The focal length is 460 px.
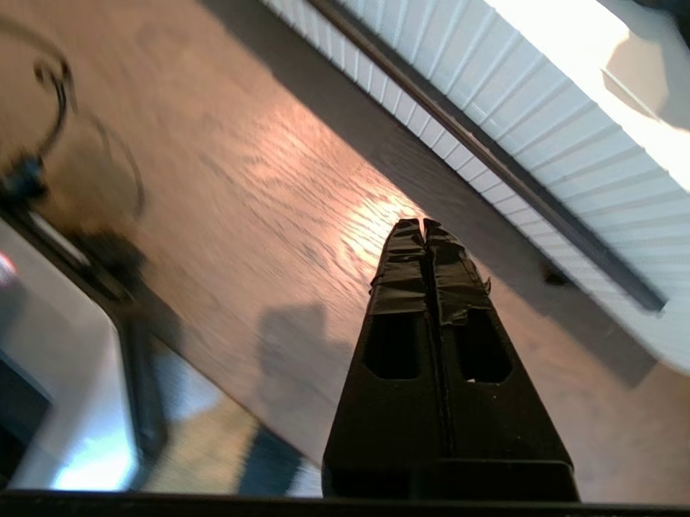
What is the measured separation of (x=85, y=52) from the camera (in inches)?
27.54

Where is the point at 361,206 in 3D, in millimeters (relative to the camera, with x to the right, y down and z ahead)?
(27, -79, 700)

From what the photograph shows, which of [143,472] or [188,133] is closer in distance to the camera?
[143,472]

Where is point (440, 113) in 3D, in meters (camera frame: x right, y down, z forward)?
(0.091, -0.139, 0.438)

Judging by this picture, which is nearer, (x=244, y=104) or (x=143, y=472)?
(x=143, y=472)

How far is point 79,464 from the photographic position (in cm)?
44.0

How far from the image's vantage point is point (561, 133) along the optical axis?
13.42 inches

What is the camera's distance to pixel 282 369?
692mm

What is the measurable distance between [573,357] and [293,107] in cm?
57.5

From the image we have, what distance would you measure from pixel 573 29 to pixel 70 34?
2.311ft

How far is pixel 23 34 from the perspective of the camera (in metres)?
0.70

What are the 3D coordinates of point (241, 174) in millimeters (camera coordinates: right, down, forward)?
(-152, -125, 701)

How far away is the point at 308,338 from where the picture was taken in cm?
69.4

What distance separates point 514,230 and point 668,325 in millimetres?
285

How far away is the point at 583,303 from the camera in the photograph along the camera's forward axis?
27.49 inches

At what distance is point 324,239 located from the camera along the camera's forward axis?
699 millimetres

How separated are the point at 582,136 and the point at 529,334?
43.8cm

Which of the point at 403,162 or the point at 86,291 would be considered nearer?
the point at 86,291

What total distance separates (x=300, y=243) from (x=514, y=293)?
33.5cm

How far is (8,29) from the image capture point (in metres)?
0.70

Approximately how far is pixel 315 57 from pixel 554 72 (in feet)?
1.59
